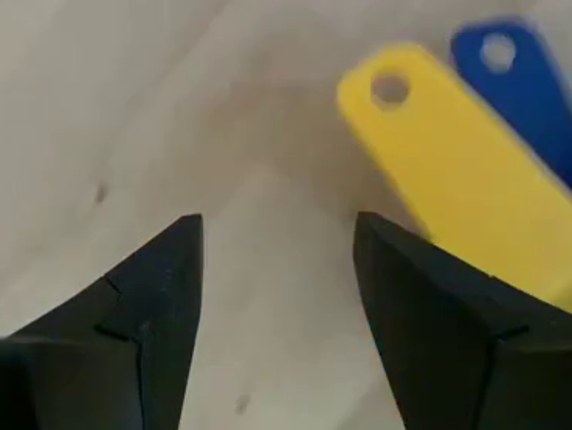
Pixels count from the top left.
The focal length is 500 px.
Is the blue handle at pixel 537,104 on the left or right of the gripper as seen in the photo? right
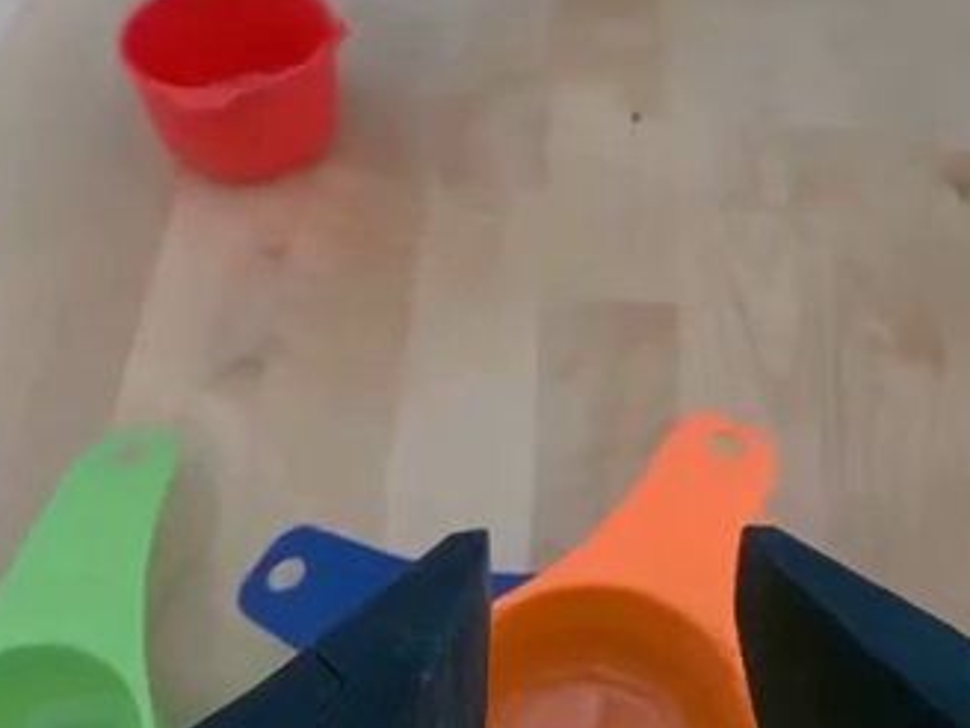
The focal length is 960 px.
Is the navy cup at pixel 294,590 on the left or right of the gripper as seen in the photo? left
